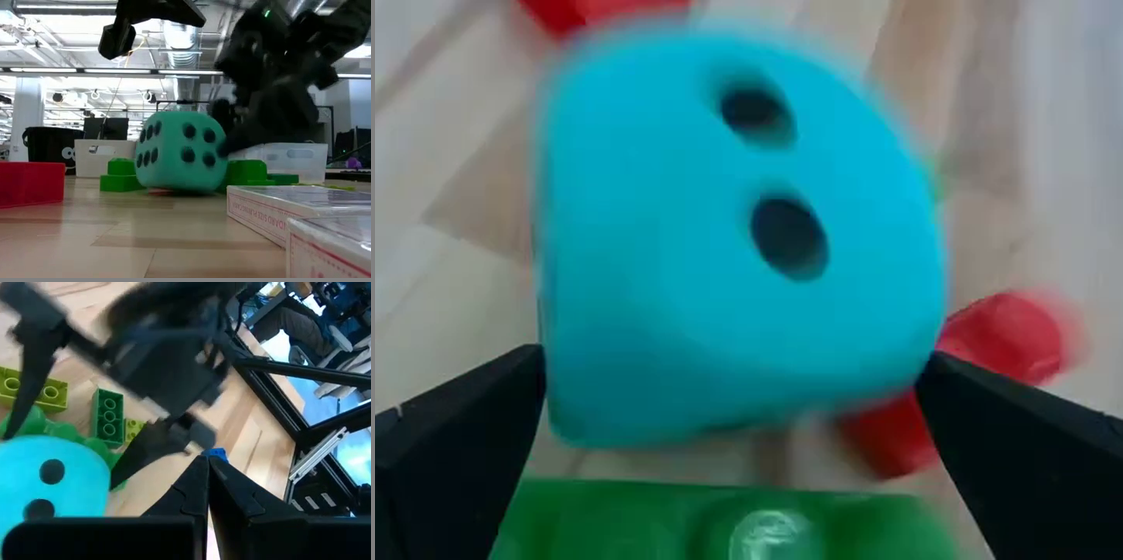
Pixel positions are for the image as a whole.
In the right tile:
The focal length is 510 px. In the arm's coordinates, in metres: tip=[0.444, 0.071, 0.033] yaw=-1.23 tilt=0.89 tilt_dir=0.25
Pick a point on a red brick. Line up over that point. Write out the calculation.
Red brick: at (1009, 336)
Spot straight below the gripper: (735, 367)
Offset right in the image ~ 0.077 m
Offset up in the image ~ 0.015 m
Image right, in the arm's axes = (cos(yaw), sin(yaw)) = (cos(-1.23), sin(-1.23)) = (0.334, -0.942)
Image up, in the arm's axes = (-sin(yaw), cos(yaw)) = (0.942, 0.334)
Move = offset right * image right + offset up * image up = 0.077 * (0.334, -0.942) + 0.015 * (0.942, 0.334) = (0.040, -0.068) m
Target = tip + move = (0.444, 0.071) + (0.040, -0.068) = (0.484, 0.003) m
Length of the move = sqrt(0.040**2 + (-0.068)**2) = 0.079 m
Lined up before the move (within 0.02 m)? 0.079 >= 0.02, so no
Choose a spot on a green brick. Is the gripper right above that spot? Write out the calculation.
Green brick: at (717, 531)
Spot straight below the gripper: (735, 367)
Offset right in the image ~ -0.004 m
Offset up in the image ~ -0.032 m
Image right, in the arm's axes = (cos(yaw), sin(yaw)) = (cos(-1.23), sin(-1.23)) = (0.334, -0.942)
Image up, in the arm's axes = (-sin(yaw), cos(yaw)) = (0.942, 0.334)
Move = offset right * image right + offset up * image up = -0.004 * (0.334, -0.942) + (-0.032) * (0.942, 0.334) = (-0.031, -0.007) m
Target = tip + move = (0.444, 0.071) + (-0.031, -0.007) = (0.413, 0.064) m
Length of the move = sqrt((-0.031)**2 + (-0.007)**2) = 0.032 m
Lined up (within 0.02 m)? 0.032 >= 0.02, so no
